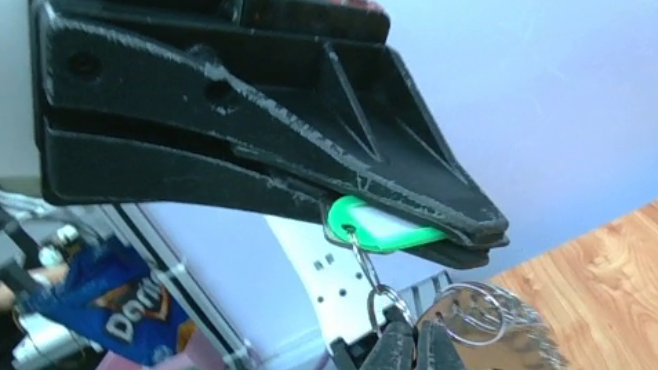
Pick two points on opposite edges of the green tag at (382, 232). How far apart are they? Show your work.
Actual size ≈ 2.5 cm
Opposite edges: (328, 211), (417, 246)
Size in pixels = sqrt((417 - 328)^2 + (246 - 211)^2) = 96 px
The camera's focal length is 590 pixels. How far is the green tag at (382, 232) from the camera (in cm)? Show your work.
Distance from the camera = focal length * actual size / size in pixels = 590 * 2.5 / 96 = 15.4 cm
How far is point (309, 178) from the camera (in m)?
0.16
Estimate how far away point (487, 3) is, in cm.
63.8
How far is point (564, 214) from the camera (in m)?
0.75
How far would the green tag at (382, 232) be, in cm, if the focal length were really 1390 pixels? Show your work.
Distance from the camera = focal length * actual size / size in pixels = 1390 * 2.5 / 96 = 36.2 cm
